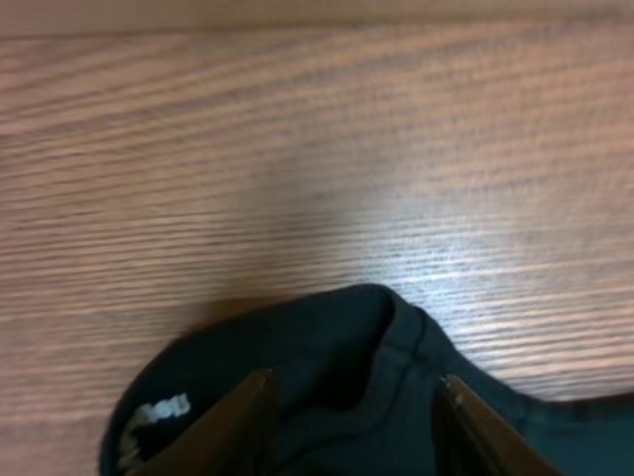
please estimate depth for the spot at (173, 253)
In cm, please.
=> about 18.8 cm
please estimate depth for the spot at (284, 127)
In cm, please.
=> about 19.2 cm
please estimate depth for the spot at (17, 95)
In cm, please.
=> about 20.0 cm
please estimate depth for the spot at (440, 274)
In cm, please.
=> about 18.0 cm
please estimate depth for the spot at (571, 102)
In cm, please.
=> about 18.6 cm
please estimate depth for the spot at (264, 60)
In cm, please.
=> about 19.6 cm
